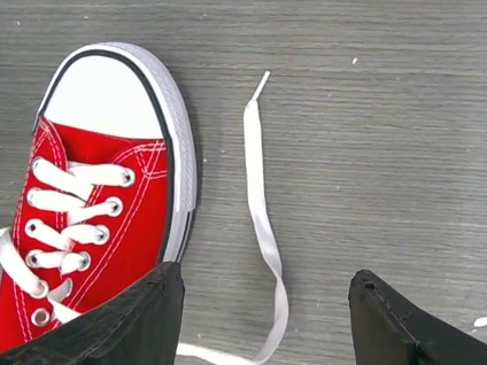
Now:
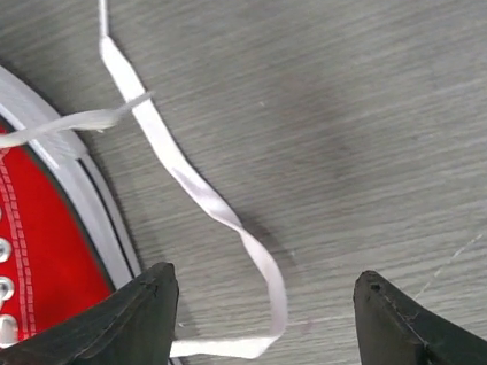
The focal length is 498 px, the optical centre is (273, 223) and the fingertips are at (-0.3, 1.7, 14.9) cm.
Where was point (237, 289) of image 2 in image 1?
[260, 319]
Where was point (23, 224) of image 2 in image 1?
[128, 229]
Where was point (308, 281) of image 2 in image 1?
[321, 331]
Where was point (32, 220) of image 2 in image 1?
[134, 229]
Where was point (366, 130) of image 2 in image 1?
[404, 232]
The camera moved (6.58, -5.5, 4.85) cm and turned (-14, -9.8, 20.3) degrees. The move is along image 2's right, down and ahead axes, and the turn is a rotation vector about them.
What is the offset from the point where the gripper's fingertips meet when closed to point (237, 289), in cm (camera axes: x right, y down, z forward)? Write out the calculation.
In image 1: (260, 319)
Lens distortion: small
Corrected for the turn = (260, 319) rotated by (14, 9.8, -20.3) degrees = (357, 182)
Disparity in x = 357 − 237 = 120 px
Pixels from centre = 357 − 273 = 84 px
Depth = (focal length × move right − pixels from centre × move ahead) / disparity = (498 × 6.58 − 84 × 4.85) / 120 = (3276.84 − 407.4) / 120 = 2869.44 / 120 = 23.9 cm
Right of the camera = (x − centre x) × depth / focal length = (237 − 273) × 23.9 / 498 = -1.7 cm
Down from the camera = (y − centre y) × depth / focal length = (289 − 223) × 23.9 / 498 = 3.2 cm
Offset = (right, down, depth) − fingertips = (-1.7, 3.2, 23.9) − (-0.3, 1.7, 14.9) = (-1.4, 1.5, 9.0) cm
Would closing now pinch that exact spot? no
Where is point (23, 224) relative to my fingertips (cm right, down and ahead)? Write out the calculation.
In image 1: (128, 229)
Lens distortion: small
Corrected for the turn = (128, 229) rotated by (14, 9.8, -20.3) degrees = (204, 144)
Disparity in x = 204 − 23 = 181 px
Pixels from centre = 204 − 273 = -69 px
Depth = (focal length × move right − pixels from centre × move ahead) / disparity = (498 × 6.58 − (-69) × 4.85) / 181 = (3276.84 − (-334.65)) / 181 = 3611.49 / 181 = 20.0 cm
Right of the camera = (x − centre x) × depth / focal length = (23 − 273) × 20.0 / 498 = -10.0 cm
Down from the camera = (y − centre y) × depth / focal length = (224 − 223) × 20.0 / 498 = 0.0 cm
Offset = (right, down, depth) − fingertips = (-10.0, 0.0, 20.0) − (-0.3, 1.7, 14.9) = (-9.7, -1.7, 5.1) cm
Would closing now pinch that exact spot? no
